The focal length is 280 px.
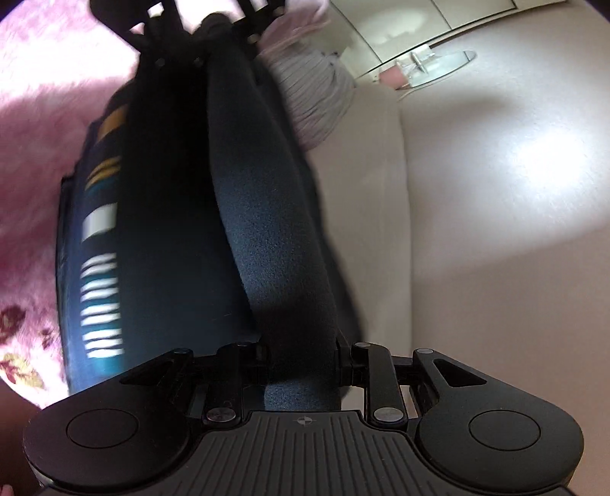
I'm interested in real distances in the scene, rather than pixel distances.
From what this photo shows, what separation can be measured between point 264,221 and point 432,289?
45.2 centimetres

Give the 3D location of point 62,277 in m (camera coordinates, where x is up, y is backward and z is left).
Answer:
(-0.013, -0.269, 0.296)

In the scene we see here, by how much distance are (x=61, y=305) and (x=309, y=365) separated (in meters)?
0.341

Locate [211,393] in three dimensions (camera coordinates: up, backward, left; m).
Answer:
(-0.033, -0.067, 0.023)

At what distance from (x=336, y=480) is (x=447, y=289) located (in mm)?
493

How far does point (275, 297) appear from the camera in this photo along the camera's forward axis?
110 mm

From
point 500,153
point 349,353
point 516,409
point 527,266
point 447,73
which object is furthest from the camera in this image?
point 447,73

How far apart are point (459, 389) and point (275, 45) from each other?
2.612 ft

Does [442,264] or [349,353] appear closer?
[349,353]

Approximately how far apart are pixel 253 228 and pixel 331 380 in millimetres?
67

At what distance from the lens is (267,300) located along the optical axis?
4.33 inches

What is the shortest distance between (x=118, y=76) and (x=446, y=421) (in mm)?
781

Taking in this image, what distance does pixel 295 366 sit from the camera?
10.4 cm

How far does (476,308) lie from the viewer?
41.0cm

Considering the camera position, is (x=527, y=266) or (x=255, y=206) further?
(x=527, y=266)

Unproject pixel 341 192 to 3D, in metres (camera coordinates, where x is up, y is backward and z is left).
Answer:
(0.140, -0.527, -0.078)

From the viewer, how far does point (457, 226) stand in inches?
20.40

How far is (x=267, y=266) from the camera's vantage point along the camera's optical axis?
0.367 ft

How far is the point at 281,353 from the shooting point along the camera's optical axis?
10.6 cm

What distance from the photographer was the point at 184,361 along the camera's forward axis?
0.083 m

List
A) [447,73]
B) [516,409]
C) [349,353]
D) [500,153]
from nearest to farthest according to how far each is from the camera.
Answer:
[516,409] → [349,353] → [500,153] → [447,73]

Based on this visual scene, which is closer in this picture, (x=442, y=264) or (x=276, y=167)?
(x=276, y=167)

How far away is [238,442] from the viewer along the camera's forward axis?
0.164 ft
